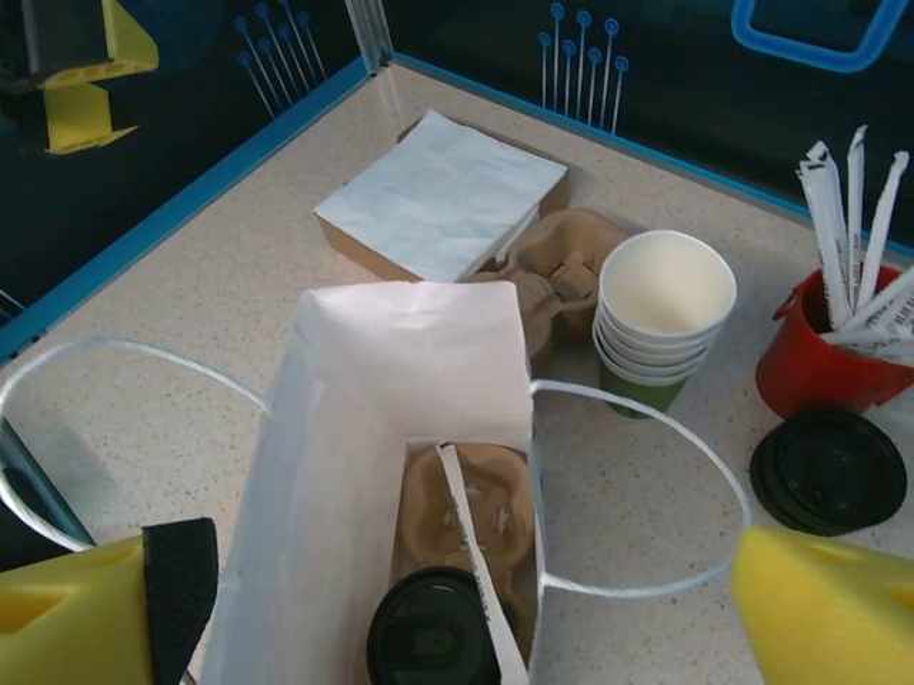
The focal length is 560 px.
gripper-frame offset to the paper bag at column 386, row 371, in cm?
Left 5.0 centimetres; down 10.2 centimetres; forward 25.0 centimetres.

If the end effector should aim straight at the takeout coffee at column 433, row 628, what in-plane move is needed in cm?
Left 1.7 centimetres; down 22.1 centimetres.

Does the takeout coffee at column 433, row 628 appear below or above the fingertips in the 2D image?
Below.

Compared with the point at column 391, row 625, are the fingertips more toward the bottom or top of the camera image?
Top.

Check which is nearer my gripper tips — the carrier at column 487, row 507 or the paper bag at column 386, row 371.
The paper bag.

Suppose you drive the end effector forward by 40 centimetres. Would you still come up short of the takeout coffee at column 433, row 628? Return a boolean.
False

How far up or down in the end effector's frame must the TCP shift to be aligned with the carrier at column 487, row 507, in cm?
Down 25.6 centimetres.

